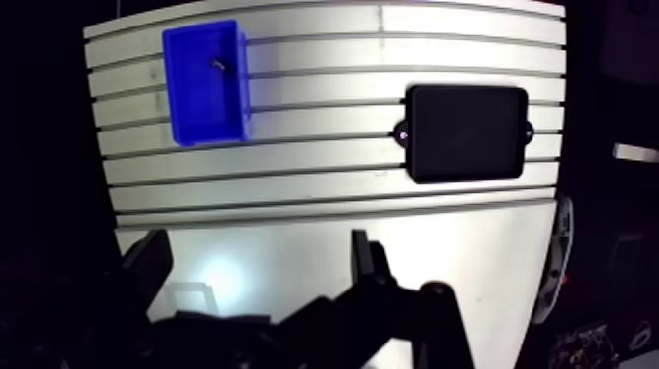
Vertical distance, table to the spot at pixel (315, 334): 476 mm.
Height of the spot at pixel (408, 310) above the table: 451 mm.
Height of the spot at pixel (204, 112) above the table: 0 mm.
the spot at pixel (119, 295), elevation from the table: 452 mm.
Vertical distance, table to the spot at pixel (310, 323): 471 mm.
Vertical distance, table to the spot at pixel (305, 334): 476 mm.
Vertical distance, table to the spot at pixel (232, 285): 0 mm.
